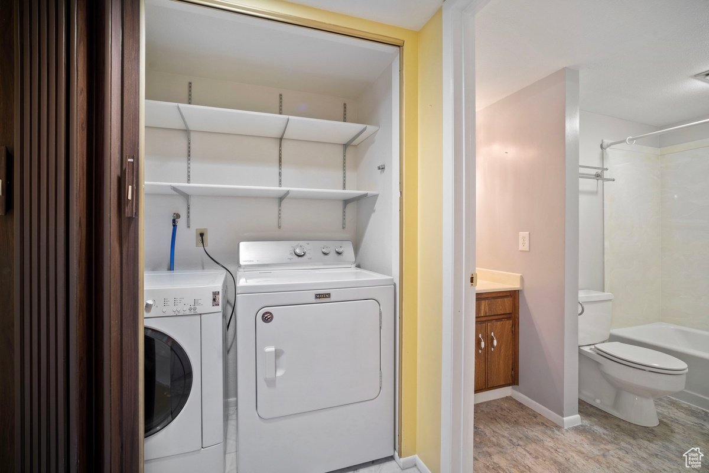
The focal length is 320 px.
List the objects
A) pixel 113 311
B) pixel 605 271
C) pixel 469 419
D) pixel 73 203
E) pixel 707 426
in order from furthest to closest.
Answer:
pixel 605 271, pixel 707 426, pixel 469 419, pixel 113 311, pixel 73 203

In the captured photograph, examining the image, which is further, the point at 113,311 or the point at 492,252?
the point at 492,252

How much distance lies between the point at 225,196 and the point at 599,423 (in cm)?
283

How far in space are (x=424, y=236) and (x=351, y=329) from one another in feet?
1.91

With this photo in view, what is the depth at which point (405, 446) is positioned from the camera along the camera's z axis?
1.60 metres

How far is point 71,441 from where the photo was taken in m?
0.84

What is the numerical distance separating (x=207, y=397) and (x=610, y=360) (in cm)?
244

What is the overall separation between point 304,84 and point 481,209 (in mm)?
1770

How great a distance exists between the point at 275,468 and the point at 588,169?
3194mm

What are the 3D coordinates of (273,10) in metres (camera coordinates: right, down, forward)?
(-0.36, -1.00, 1.40)

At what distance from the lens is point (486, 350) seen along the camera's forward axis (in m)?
2.27

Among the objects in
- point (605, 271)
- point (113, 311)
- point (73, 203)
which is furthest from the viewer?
point (605, 271)

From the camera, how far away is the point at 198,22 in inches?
60.1

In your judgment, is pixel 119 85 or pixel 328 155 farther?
pixel 328 155

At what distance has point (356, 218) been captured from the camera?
7.92 feet

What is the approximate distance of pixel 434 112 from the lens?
1498 mm

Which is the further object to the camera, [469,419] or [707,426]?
[707,426]

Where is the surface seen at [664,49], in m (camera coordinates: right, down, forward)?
(1.82, -1.09, 1.87)

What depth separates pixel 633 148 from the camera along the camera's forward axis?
286cm

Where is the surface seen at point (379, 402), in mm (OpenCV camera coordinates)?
(124, 840, 1605)

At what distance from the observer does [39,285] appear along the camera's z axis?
782mm

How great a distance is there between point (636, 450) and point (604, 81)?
7.68 feet

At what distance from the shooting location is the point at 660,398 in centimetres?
240
